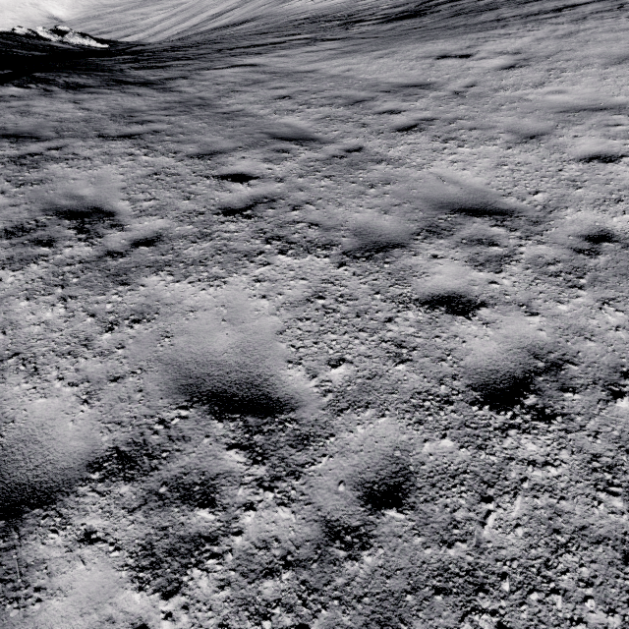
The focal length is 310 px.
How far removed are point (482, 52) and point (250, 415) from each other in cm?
1162

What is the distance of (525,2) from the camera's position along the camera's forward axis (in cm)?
1212

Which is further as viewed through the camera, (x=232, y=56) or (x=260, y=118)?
(x=232, y=56)

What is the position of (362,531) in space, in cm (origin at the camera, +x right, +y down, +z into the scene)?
(32, 146, 212)

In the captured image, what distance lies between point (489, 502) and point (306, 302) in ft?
7.62

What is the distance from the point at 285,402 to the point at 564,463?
216 cm

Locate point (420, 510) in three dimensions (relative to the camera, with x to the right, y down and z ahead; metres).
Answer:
(0.73, 1.36, 2.18)

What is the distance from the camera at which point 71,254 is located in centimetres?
413

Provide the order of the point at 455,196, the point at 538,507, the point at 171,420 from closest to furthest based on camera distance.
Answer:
the point at 538,507
the point at 171,420
the point at 455,196

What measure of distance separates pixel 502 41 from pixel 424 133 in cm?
630

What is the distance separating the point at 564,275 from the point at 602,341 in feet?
3.00

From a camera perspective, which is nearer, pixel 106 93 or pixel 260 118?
pixel 260 118

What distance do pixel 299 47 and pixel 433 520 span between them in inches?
670

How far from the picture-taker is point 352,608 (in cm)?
188

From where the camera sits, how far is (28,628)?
189cm

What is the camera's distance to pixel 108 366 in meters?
3.02

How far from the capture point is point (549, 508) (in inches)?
84.2

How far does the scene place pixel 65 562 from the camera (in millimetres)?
2086

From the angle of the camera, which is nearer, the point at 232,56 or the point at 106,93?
the point at 106,93

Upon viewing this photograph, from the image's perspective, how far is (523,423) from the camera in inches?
99.2

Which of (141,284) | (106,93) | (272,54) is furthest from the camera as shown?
(272,54)

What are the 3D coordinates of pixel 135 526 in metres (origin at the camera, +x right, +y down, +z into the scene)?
(-1.26, 1.48, 2.20)

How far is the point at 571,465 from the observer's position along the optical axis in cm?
230
